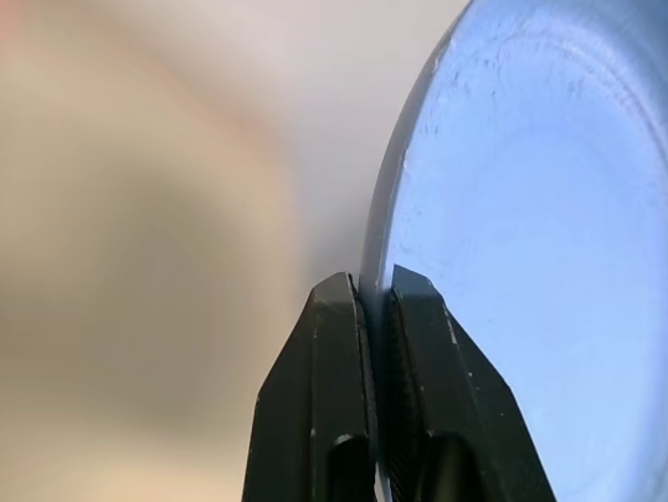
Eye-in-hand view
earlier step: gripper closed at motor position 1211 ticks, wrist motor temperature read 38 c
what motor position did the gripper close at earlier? 1211 ticks
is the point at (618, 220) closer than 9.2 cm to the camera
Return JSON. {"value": false}
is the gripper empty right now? no, it's closed on the rim of something.
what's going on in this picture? a dark gripper is pinching the edge of a light blue plate, with a blurry beige and grey background behind it.
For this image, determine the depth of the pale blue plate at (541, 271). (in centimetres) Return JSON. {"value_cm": 14.3}
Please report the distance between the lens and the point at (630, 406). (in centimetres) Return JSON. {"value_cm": 17.3}
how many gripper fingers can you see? two fingers
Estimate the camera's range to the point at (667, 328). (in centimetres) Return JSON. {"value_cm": 19.0}
